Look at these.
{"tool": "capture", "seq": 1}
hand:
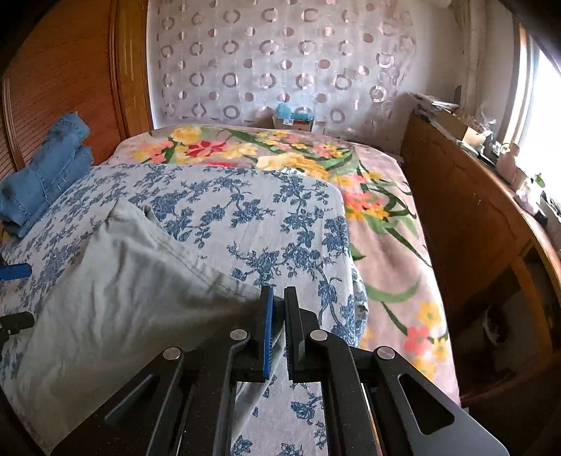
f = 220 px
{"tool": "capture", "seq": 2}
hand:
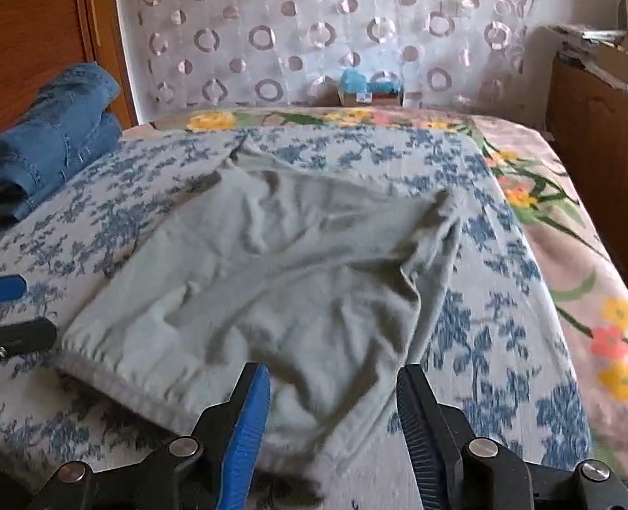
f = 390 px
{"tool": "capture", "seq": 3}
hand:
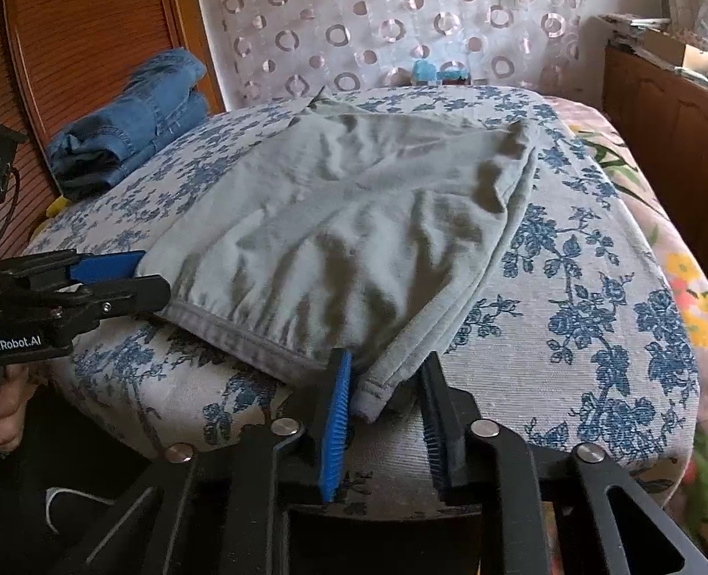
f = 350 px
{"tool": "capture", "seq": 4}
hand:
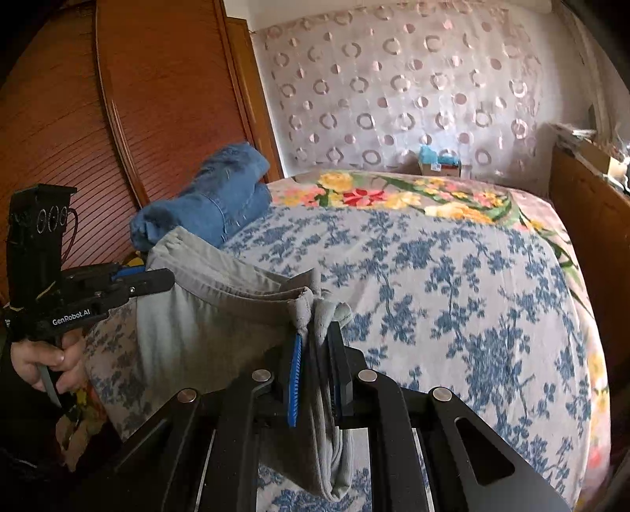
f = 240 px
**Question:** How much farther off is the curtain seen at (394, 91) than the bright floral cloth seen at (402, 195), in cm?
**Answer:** 37.7

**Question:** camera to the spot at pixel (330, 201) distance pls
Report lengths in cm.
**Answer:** 104.9

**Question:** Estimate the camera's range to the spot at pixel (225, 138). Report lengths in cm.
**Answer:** 102.5

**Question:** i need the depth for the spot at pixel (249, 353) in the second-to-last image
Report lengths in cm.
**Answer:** 15.8

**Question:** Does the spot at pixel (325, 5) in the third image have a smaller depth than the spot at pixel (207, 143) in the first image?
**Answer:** no

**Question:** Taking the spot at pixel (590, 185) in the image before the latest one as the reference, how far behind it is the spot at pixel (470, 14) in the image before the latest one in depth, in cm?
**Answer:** 129.5

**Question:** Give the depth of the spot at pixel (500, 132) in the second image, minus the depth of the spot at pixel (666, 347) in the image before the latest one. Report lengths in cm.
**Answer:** 112.7

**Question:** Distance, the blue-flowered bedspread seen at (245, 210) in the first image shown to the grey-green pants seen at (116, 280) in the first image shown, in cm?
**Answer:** 16.8

